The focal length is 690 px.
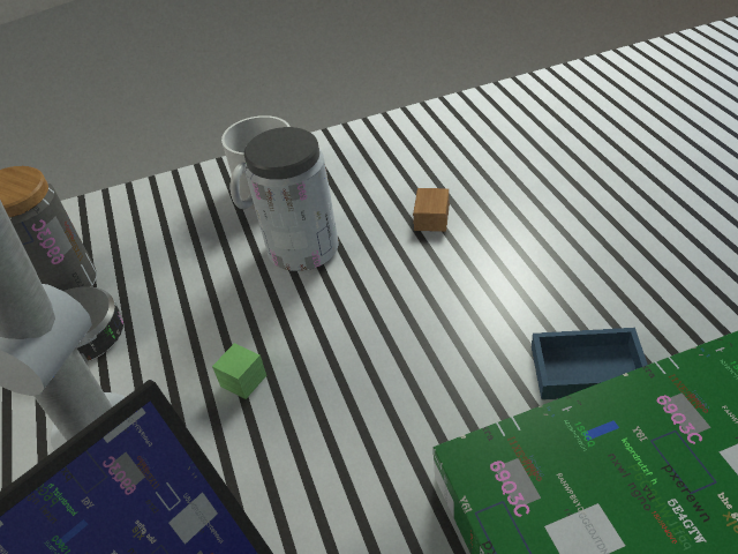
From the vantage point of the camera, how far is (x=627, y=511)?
1.630 feet

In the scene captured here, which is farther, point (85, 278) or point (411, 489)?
point (85, 278)

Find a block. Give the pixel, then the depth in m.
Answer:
[431, 209], 0.801 m

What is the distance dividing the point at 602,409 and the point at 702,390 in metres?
0.09

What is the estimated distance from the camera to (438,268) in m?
0.77

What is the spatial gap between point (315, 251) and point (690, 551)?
463 mm

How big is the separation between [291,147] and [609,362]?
14.94 inches

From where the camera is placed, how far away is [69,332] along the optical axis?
537mm

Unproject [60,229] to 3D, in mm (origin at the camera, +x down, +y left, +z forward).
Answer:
(-49, 316, 736)

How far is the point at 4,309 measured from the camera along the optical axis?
48.6 cm

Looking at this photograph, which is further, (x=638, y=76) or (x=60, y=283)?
(x=638, y=76)

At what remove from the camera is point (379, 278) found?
2.516 ft

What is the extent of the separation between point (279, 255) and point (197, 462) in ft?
1.10

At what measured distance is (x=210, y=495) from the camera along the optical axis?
0.48 metres

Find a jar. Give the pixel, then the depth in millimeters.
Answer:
[292,197], 709 millimeters

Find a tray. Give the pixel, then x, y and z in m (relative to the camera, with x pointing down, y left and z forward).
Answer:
(584, 359), at (0.079, -0.207, 0.656)

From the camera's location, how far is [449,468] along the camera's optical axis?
1.766 ft

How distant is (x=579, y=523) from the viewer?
49.5 cm

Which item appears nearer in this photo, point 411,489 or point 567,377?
point 411,489

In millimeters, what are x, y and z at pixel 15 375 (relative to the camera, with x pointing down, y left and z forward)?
(72, 256, 522)
